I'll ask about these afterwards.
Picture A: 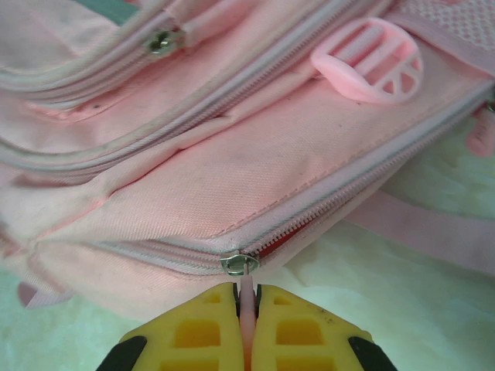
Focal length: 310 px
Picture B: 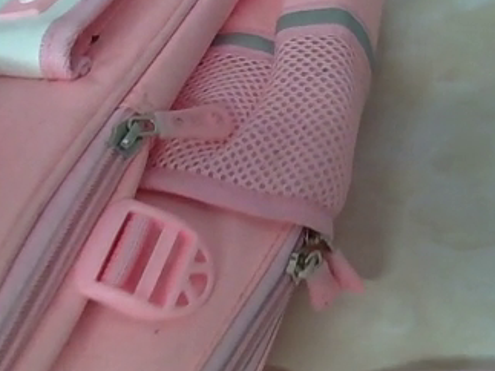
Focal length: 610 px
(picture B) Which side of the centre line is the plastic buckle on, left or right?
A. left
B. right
A.
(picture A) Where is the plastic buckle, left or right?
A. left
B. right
B.
